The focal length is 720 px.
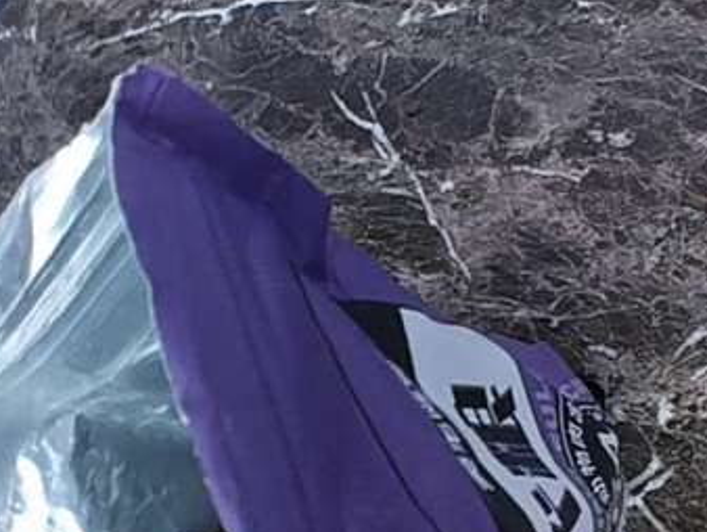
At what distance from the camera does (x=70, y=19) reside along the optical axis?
62.9 centimetres

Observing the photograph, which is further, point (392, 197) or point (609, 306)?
point (392, 197)

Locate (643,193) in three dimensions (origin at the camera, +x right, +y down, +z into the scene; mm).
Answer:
(166, -45, 391)

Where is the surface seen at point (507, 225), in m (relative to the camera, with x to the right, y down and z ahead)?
(0.089, -0.024, 0.410)

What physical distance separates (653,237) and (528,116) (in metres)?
0.110

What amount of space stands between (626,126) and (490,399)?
1.004ft

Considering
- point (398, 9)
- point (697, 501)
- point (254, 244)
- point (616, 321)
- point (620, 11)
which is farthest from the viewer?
point (398, 9)

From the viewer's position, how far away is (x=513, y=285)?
39.6 centimetres

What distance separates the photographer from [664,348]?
0.356 metres

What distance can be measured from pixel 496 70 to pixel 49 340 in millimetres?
395

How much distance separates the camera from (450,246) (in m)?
0.417

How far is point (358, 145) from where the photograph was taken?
463 millimetres

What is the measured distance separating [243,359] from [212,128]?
0.039 metres

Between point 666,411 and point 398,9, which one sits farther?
point 398,9

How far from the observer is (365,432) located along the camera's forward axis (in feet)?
0.312

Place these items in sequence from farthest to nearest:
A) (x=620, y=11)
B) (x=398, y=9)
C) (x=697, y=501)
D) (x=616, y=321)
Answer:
1. (x=398, y=9)
2. (x=620, y=11)
3. (x=616, y=321)
4. (x=697, y=501)

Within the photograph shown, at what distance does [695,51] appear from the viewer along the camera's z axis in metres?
0.413

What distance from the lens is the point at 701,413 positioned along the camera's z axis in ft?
1.103

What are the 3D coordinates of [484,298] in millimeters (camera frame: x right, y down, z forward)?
(73, 18, 399)

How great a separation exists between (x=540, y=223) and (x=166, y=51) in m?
0.339

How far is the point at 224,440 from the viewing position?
0.070 metres

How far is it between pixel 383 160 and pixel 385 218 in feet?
0.136

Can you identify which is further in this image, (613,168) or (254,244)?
(613,168)
